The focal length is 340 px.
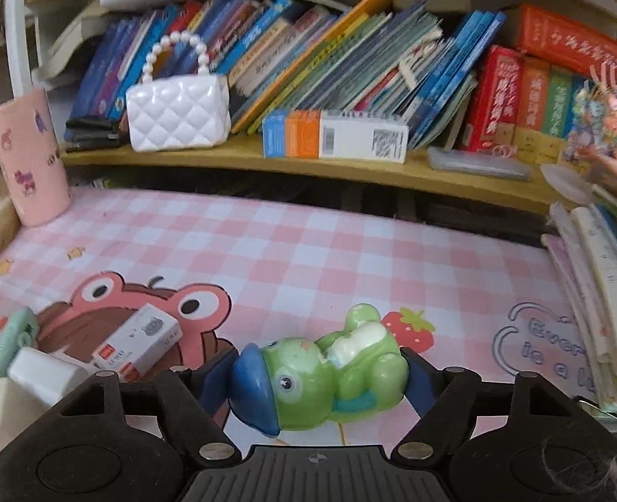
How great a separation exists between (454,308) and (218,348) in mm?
161

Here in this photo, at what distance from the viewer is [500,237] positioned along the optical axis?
322 mm

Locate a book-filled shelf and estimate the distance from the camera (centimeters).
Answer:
(304, 165), 33.1 centimeters

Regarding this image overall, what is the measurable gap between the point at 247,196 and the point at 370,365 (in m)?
0.296

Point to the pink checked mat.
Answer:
(327,252)

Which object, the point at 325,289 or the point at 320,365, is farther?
the point at 325,289

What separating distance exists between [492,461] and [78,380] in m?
0.168

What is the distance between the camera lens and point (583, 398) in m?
0.146

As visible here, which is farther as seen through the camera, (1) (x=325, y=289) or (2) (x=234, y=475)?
(1) (x=325, y=289)

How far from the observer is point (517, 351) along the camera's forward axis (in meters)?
0.187

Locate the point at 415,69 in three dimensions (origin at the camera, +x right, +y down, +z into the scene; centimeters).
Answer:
(11.2, -19.5, 31.0)

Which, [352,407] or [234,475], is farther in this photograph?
[352,407]

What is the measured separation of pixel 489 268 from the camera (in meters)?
0.257

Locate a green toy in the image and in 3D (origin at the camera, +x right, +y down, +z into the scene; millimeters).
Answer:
(350, 370), at (15, 43, 116)

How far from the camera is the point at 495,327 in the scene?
20.5cm

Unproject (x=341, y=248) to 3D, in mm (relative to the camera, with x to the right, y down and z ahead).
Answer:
(27, -2, 277)

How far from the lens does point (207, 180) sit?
0.384 meters

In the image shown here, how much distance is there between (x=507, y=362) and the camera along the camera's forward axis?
180 mm

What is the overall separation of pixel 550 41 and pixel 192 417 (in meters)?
0.448

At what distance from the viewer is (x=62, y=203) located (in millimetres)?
339

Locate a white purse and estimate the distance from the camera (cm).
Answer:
[177, 111], 33.7 cm
